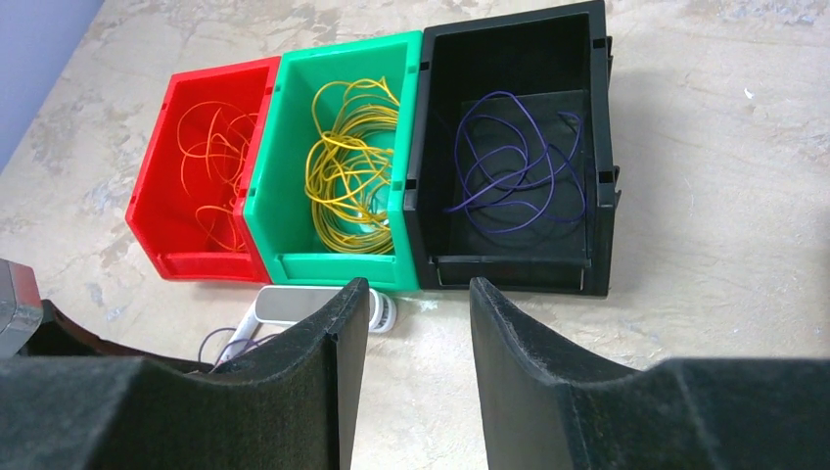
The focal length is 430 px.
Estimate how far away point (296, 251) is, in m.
0.338
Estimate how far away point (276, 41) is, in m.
0.473
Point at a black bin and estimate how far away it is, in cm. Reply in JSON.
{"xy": [534, 54], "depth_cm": 30.2}
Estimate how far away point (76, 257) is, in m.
0.466
